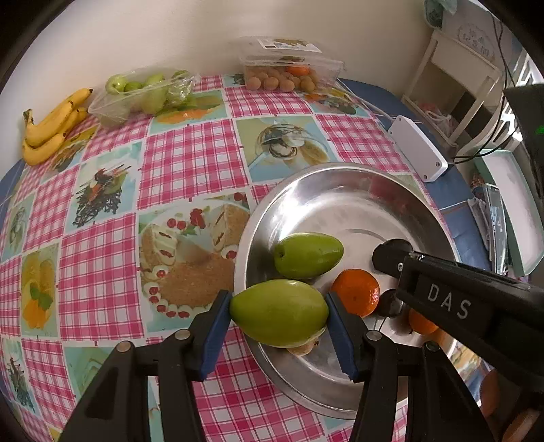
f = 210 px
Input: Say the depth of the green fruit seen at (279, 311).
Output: 9.6 cm or so.
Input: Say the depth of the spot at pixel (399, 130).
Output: 26.8 cm or so.
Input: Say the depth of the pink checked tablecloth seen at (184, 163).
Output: 21.0 cm or so.
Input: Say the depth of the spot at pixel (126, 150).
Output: 21.0 cm or so.
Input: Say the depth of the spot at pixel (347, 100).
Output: 32.4 cm or so.
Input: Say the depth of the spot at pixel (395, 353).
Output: 6.0 cm or so.
